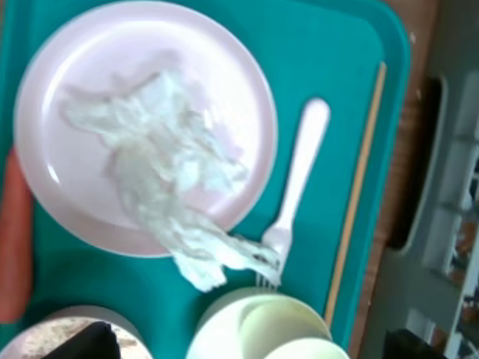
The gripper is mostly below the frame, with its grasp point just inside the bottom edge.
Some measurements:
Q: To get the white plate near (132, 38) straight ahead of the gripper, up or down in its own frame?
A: up
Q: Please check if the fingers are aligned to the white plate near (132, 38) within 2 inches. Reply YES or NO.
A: NO
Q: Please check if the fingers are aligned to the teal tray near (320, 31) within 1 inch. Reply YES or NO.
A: NO
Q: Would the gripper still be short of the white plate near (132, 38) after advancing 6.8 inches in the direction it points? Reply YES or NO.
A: YES
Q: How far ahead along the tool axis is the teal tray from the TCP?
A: 12.3 inches
